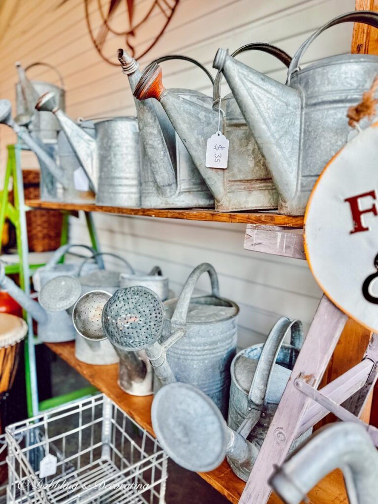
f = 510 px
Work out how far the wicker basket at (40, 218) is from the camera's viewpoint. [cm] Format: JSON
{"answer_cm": 218.6}
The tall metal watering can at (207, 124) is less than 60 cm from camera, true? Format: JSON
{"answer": false}
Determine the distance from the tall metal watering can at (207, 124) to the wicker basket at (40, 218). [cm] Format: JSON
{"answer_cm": 138.2}
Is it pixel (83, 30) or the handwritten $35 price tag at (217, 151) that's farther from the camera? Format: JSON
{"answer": "pixel (83, 30)"}
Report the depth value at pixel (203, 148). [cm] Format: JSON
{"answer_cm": 96.0}
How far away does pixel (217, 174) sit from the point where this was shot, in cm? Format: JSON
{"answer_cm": 96.7}
